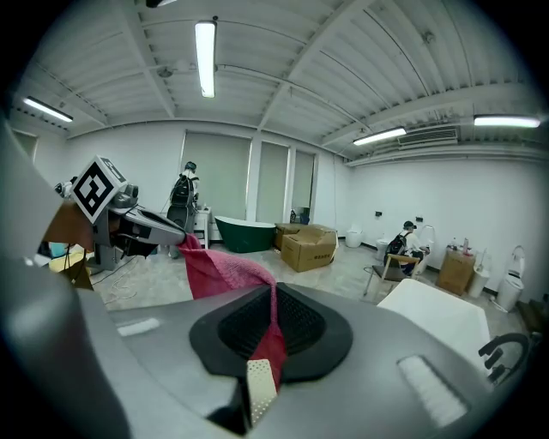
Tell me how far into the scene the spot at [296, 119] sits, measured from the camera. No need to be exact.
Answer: Around 2.5 metres
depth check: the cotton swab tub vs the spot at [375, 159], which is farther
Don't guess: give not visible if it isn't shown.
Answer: not visible
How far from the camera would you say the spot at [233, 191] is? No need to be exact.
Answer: Around 3.1 metres
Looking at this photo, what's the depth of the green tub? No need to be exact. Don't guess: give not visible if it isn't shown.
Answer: Around 2.4 metres
